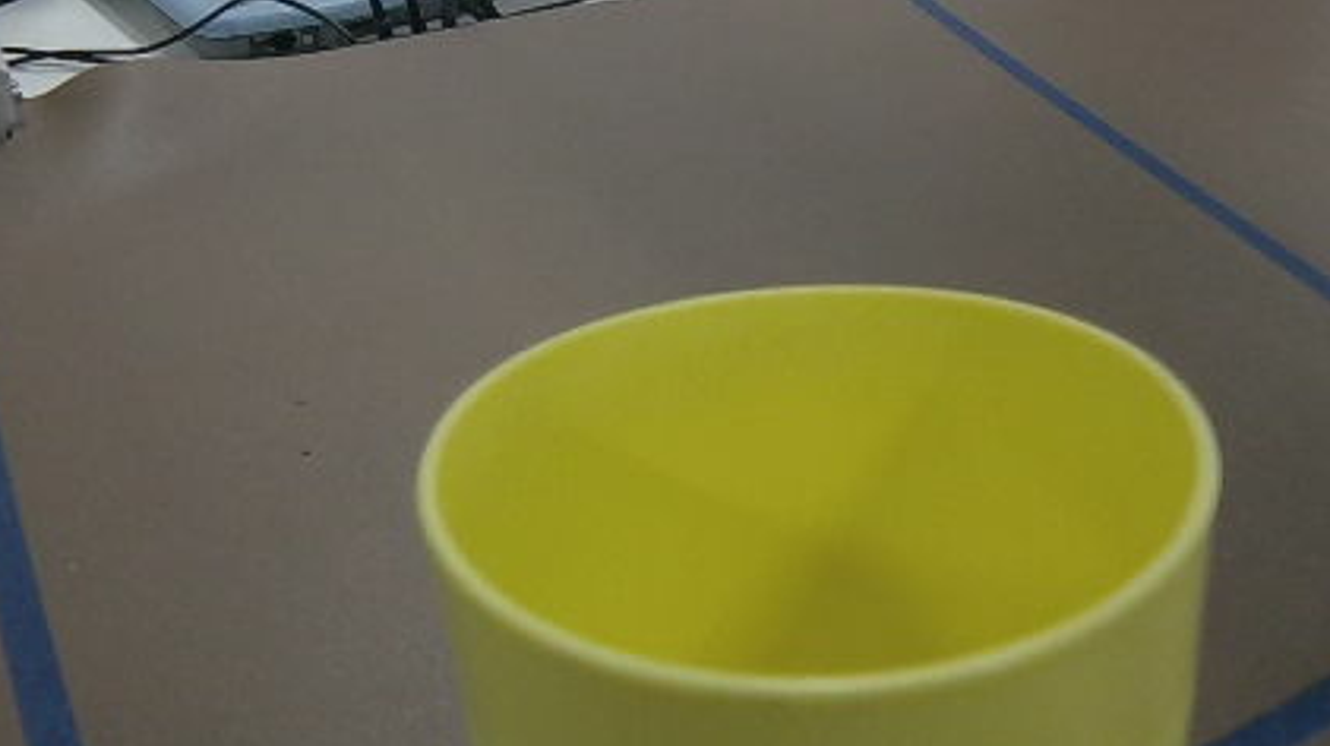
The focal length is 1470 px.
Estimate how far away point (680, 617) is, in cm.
16.3
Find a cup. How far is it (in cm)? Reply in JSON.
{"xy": [826, 576], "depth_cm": 16.6}
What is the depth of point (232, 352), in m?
0.425
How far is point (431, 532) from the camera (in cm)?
12.8
